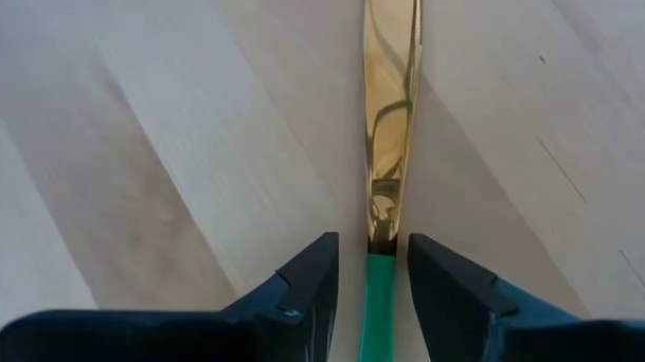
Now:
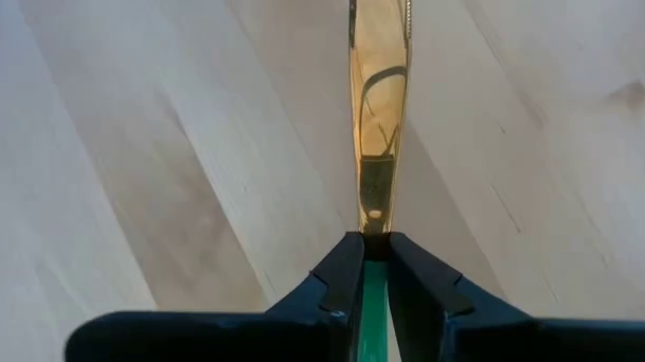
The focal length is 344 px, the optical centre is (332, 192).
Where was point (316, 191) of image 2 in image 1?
[296, 164]
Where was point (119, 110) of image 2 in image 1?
[52, 91]
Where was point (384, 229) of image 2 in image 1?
on the gripper
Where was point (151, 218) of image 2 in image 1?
[97, 218]
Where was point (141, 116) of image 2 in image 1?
[78, 95]
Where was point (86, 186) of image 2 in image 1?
[18, 187]
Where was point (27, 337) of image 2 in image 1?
out of view
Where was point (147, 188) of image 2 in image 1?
[90, 182]
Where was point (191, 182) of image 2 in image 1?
[141, 169]
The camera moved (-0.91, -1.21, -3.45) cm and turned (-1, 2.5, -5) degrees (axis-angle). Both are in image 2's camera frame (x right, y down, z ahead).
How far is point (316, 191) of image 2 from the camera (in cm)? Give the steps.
Same point in image 1: (296, 164)
Lens distortion: small
With the camera's turn undone = (296, 164) rotated by (1, -2.5, 5) degrees = (284, 154)
Disparity in y = 154 − 191 = -37 px
Pixels from centre = 154 − 192 = -38 px
Depth = (focal length × move down − pixels from centre × move ahead) / disparity = (344 × (-1.21) − (-38) × (-3.45)) / (-37) = (-416.24 − 131.1) / (-37) = -547.34 / (-37) = 14.8 cm
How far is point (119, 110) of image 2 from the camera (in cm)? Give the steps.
Same point in image 1: (52, 91)
Lens distortion: small
With the camera's turn undone = (52, 91) rotated by (1, -2.5, 5) degrees = (35, 55)
Disparity in x = 35 − 119 = -84 px
Pixels from centre = 35 − 332 = -297 px
Depth = (focal length × move right − pixels from centre × move ahead) / disparity = (344 × (-0.91) − (-297) × (-3.45)) / (-84) = (-313.04 − 1024.65) / (-84) = -1337.69 / (-84) = 15.9 cm
